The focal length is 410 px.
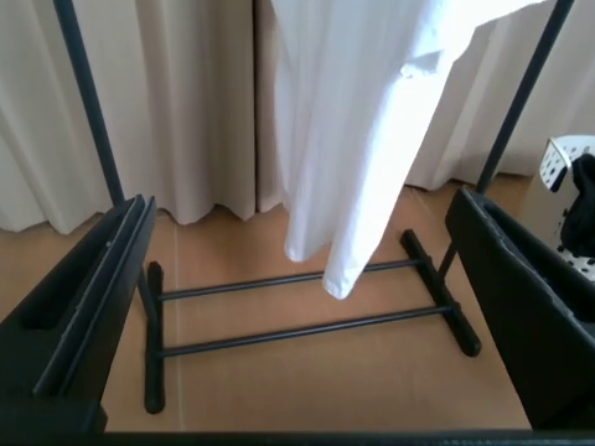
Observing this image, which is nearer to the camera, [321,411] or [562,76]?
[321,411]

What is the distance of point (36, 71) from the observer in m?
0.90

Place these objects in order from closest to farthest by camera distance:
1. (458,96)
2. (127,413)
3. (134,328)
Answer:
(127,413)
(134,328)
(458,96)

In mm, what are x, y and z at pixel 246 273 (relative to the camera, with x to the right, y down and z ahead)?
(-145, 140, 1126)

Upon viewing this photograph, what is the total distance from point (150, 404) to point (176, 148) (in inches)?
24.47

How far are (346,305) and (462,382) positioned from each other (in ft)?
1.03

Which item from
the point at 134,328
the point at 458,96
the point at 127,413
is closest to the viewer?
the point at 127,413

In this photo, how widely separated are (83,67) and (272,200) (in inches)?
29.71

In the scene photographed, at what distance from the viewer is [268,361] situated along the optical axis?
0.94m

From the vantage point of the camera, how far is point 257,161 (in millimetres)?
1128

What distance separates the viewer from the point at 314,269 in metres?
1.15

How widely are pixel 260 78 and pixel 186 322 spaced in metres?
0.62

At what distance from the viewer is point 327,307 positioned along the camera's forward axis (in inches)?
41.69

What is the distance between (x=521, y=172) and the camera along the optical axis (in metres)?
1.49

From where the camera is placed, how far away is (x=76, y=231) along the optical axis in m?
1.21

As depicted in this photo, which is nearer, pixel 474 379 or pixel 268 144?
pixel 474 379

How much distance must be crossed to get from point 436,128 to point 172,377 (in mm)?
1012

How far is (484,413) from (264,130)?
2.716ft

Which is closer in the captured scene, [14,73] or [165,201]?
[14,73]

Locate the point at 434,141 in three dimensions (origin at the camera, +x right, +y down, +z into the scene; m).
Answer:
(0.421, -0.252, 1.281)

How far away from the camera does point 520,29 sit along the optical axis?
110.1 cm

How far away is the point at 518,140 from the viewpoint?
4.497 feet

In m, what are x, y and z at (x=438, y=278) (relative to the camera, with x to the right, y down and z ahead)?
(0.367, 0.144, 1.088)
